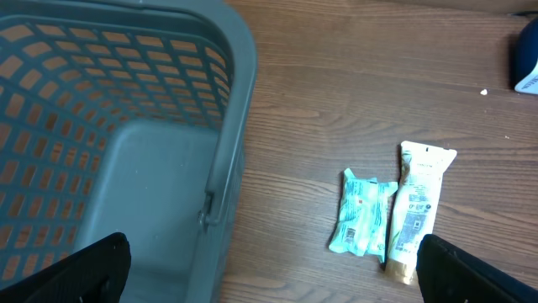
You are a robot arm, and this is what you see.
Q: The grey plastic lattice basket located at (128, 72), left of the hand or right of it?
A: left
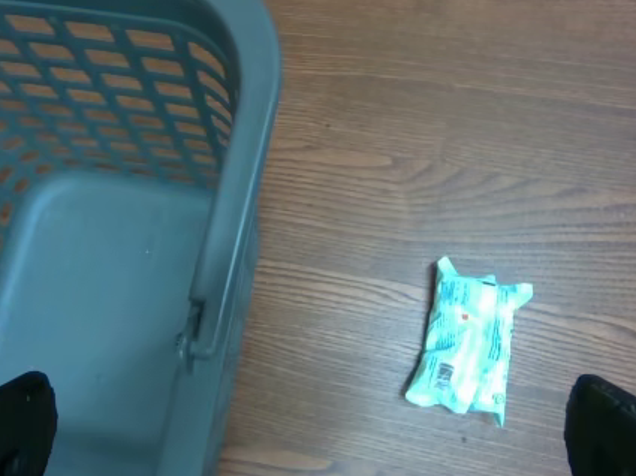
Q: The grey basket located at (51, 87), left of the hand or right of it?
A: left
